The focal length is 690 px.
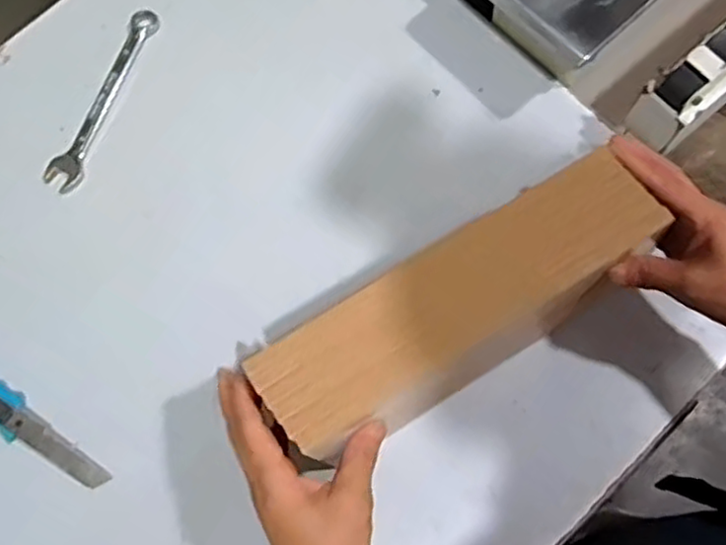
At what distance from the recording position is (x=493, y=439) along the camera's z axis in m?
0.582

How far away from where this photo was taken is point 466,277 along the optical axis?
1.571 ft

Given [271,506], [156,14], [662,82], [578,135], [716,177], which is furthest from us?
[716,177]

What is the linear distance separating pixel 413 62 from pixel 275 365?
349 millimetres

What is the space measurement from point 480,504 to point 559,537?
0.068m

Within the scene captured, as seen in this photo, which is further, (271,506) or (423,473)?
(423,473)

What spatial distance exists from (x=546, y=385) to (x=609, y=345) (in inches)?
2.54

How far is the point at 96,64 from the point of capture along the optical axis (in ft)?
2.288

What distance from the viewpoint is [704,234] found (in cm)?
46.5

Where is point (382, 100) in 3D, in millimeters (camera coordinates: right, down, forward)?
(19, -169, 675)

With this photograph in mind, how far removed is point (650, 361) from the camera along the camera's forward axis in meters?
0.577

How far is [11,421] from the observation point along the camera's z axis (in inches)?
23.93

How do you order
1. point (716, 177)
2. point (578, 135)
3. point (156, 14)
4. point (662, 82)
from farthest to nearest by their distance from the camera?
point (716, 177) → point (156, 14) → point (578, 135) → point (662, 82)

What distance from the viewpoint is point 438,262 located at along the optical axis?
18.89 inches

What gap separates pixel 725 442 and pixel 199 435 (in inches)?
46.45

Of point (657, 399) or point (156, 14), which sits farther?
point (156, 14)

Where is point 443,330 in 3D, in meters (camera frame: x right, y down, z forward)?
(0.056, 0.040, 0.474)

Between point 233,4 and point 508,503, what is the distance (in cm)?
54.8

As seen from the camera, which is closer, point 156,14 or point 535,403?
point 535,403

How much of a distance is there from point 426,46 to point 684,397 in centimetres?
39.9

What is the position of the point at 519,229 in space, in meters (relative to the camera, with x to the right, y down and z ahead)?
(0.112, -0.031, 0.484)

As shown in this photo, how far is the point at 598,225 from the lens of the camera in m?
0.478

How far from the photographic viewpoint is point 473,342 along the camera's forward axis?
1.565 feet
